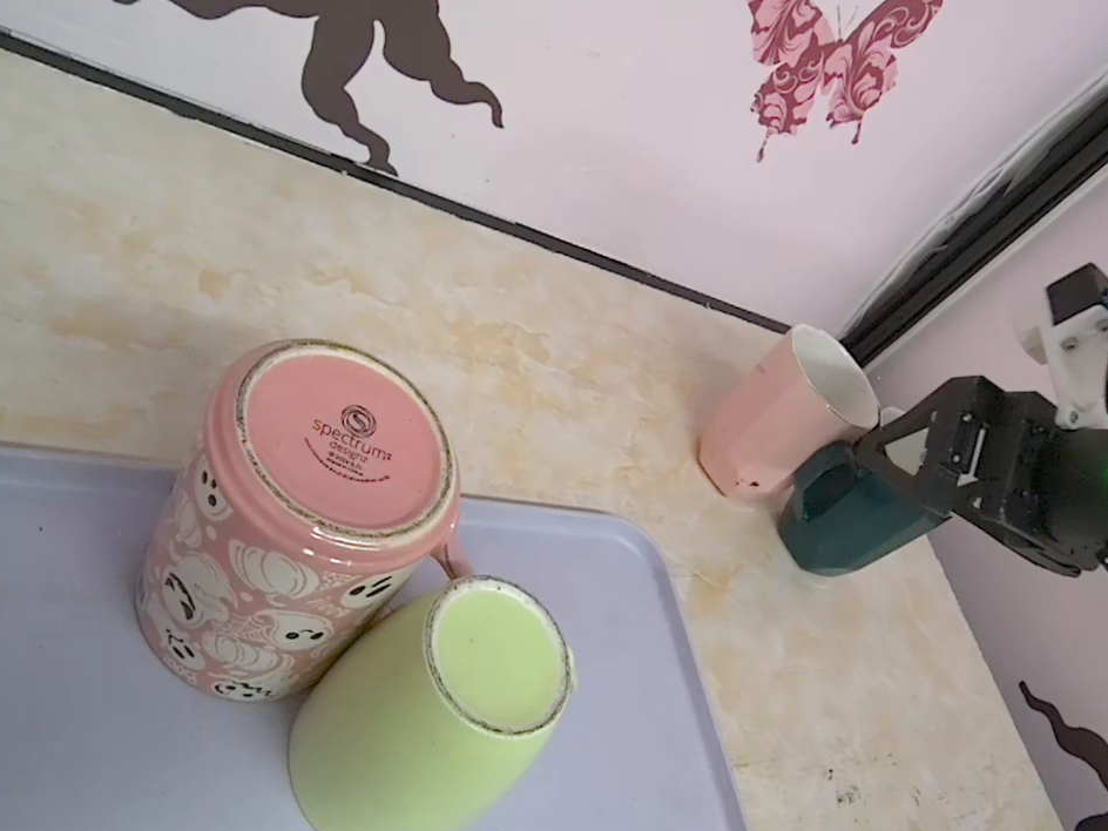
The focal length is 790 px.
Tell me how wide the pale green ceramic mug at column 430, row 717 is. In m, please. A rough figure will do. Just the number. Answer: 0.07
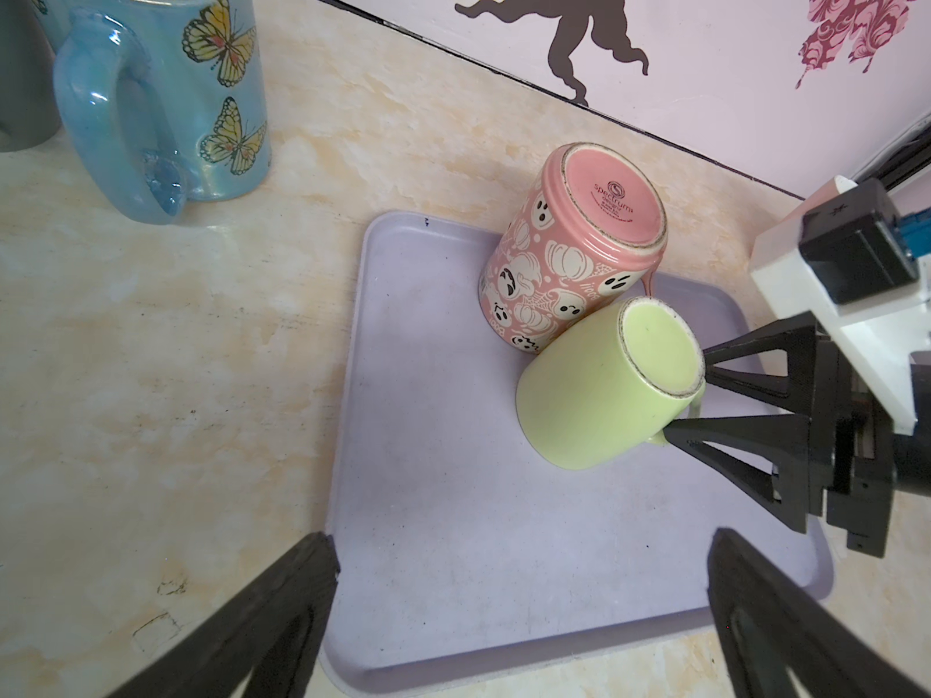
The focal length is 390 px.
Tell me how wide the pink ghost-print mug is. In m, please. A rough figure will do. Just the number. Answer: 0.08
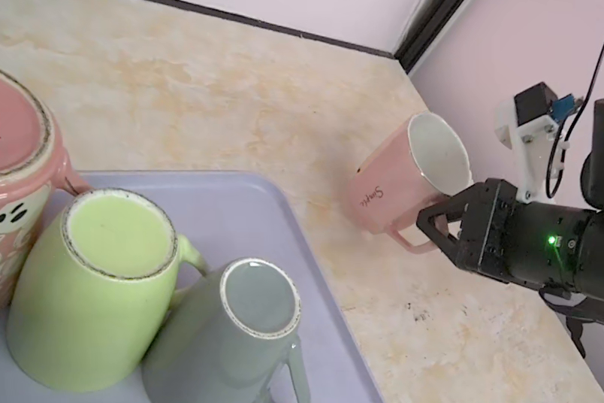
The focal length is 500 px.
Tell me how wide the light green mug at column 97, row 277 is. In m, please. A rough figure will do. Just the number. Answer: 0.08
